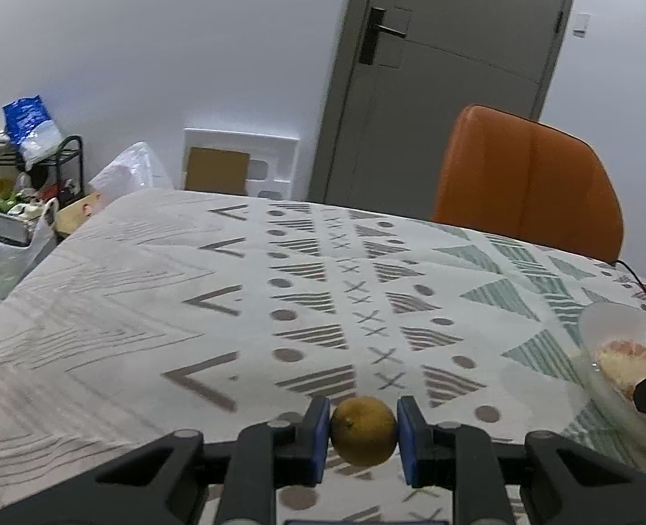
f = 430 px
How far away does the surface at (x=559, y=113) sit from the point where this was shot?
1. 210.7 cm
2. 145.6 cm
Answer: 2. 145.6 cm
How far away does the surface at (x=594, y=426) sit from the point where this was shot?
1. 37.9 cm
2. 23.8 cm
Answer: 2. 23.8 cm
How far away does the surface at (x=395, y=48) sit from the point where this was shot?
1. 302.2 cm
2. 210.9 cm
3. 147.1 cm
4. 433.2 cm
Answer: 3. 147.1 cm
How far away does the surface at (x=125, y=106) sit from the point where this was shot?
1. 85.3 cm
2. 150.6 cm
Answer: 2. 150.6 cm
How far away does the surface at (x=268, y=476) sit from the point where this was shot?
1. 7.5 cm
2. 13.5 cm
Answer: 1. 7.5 cm
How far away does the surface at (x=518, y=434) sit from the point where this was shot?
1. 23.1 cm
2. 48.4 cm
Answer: 1. 23.1 cm
